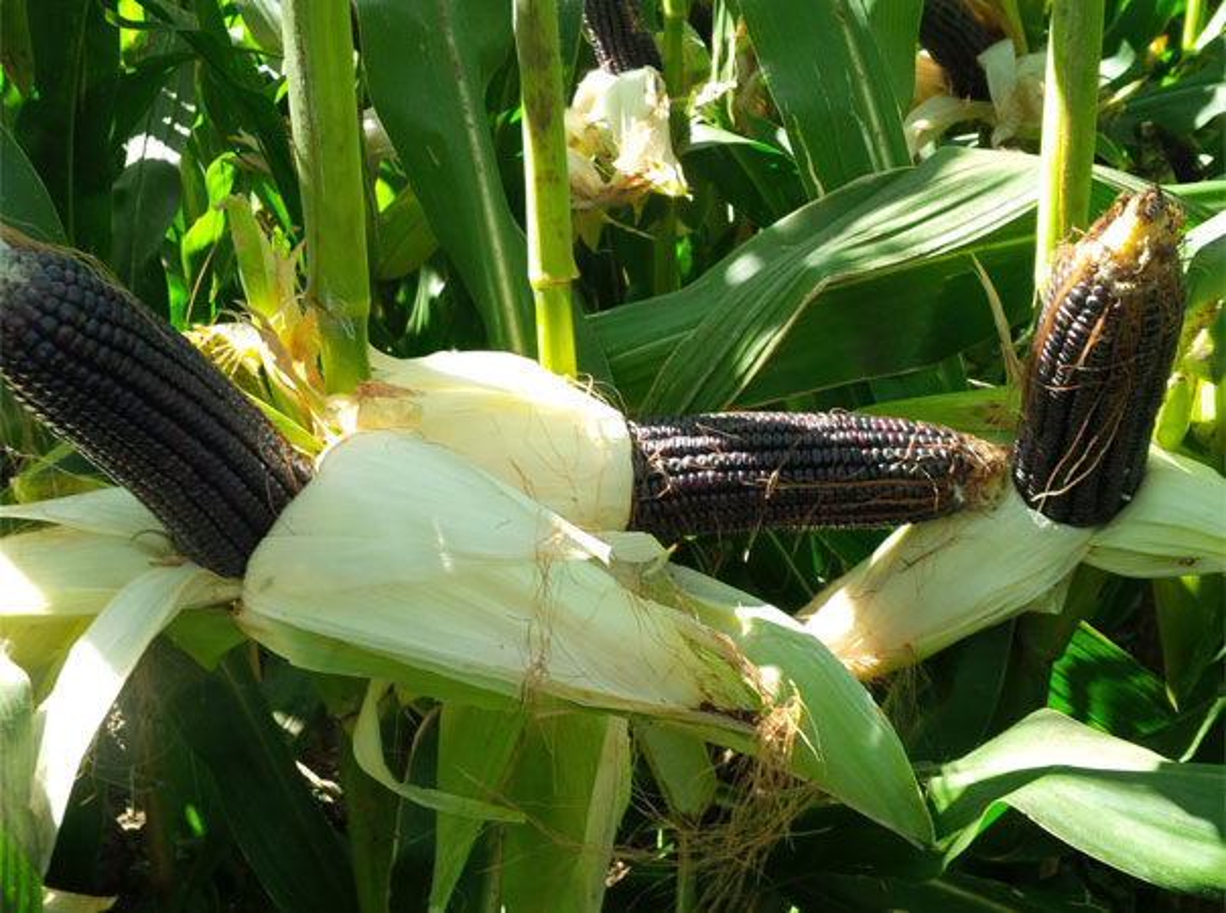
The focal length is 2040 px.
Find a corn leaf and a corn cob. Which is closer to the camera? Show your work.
Corn leaf: at (841, 289), depth ≈ 85.3 cm
Corn cob: at (802, 473), depth ≈ 75.1 cm
Comparison: 75.1 < 85.3
Answer: corn cob
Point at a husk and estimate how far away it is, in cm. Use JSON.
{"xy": [478, 587], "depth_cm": 68.3}
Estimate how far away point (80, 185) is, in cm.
91.7
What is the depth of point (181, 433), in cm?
65.0
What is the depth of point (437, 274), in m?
1.040
